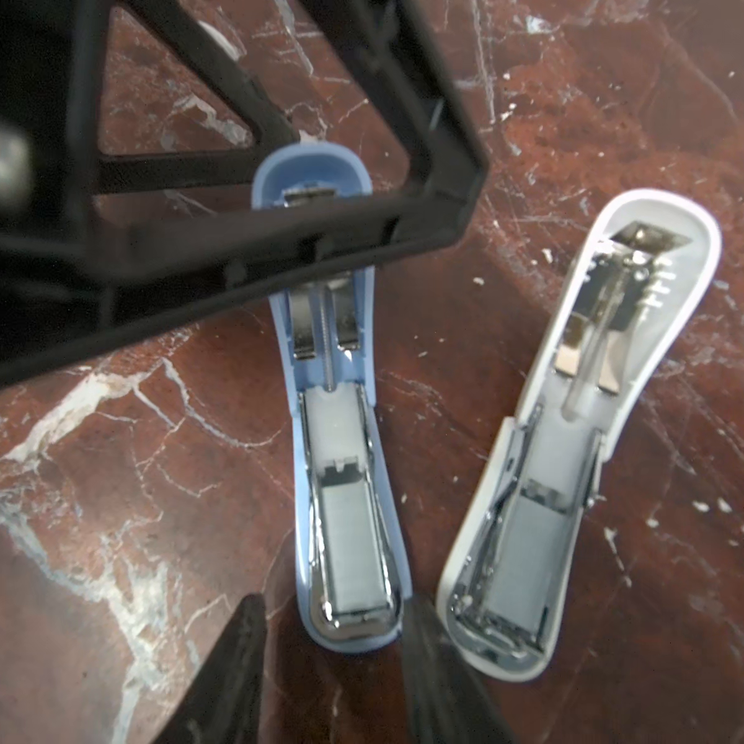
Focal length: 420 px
Is the Euclidean distance from the gripper fingertips to the blue stapler at (338, 451) greater than 2 cm?
yes
which direction does the white stapler at (573, 451) need to be dragged to reach the blue stapler at (338, 451), right or left?
left
For the gripper to reach the white stapler at (573, 451), is the correct image-space direction down or up?
up
Would the fingertips overshoot the level of the white stapler at (573, 451) were the gripper moved 1.1 cm forward along its axis?
no
